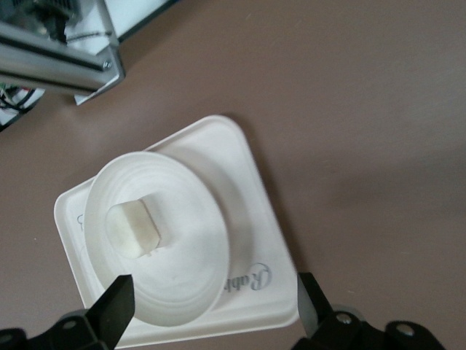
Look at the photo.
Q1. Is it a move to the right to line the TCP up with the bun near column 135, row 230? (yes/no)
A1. No

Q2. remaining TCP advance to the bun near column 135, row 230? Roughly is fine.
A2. 13cm

